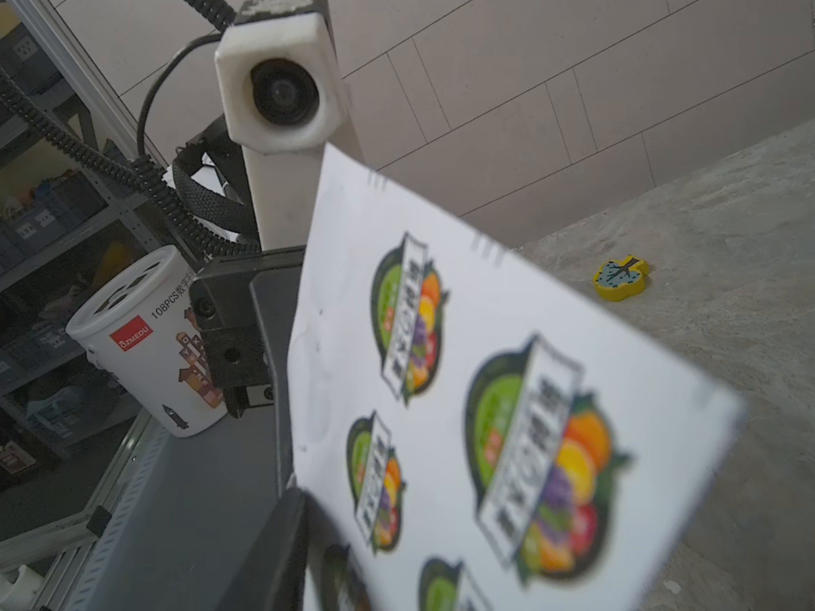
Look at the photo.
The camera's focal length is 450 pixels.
Input: How far away from the fingertips is the sticker sheet at (529, 377)? Give it in centimeters.
Output: 6.2 centimetres
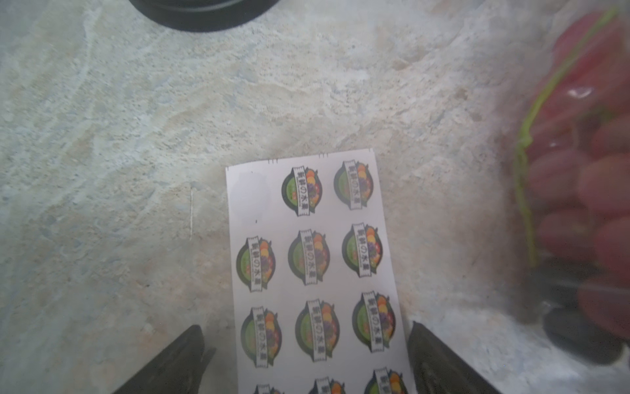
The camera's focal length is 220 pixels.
Input: How far away from the fingertips is the sticker sheet at (320, 335)? Give it in centimeters.
Output: 0.7 centimetres
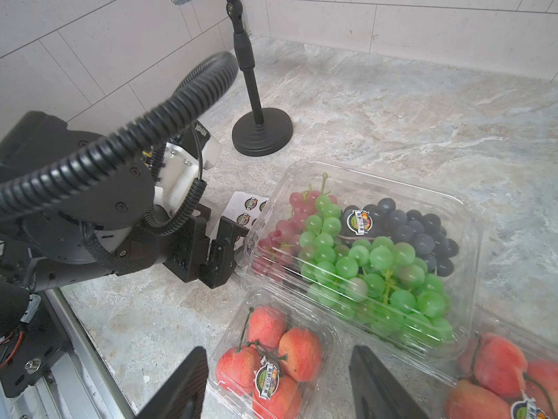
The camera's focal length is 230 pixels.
Input: How far away from the fingertips is the sticker at (268, 373)? Give it in centimeters.
Output: 13.8 centimetres
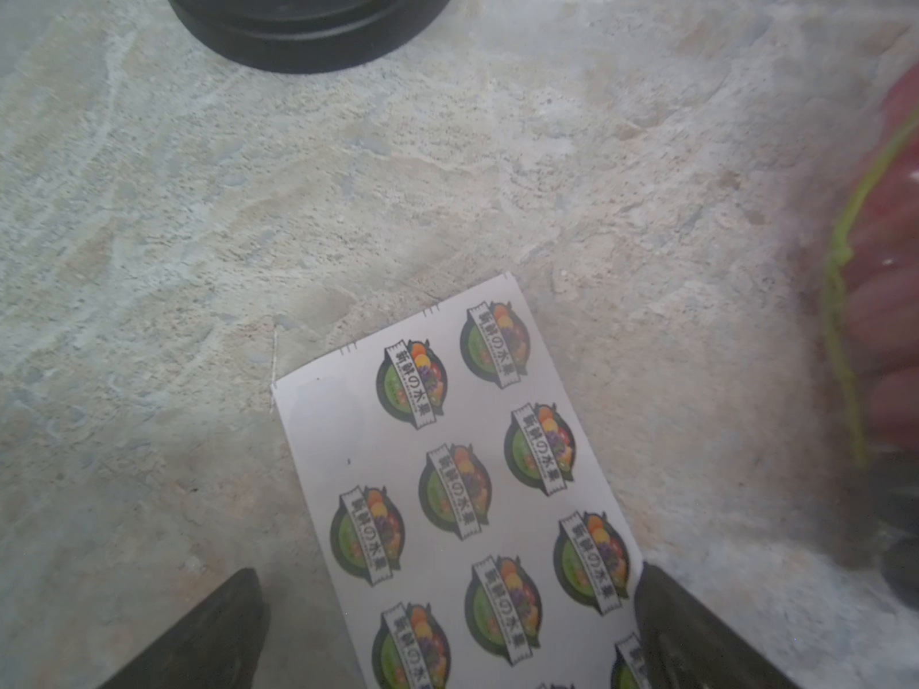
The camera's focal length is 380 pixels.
Input: How far away from the fingertips is the label at (523, 414)? Give it in centimeters.
Output: 4.3 centimetres
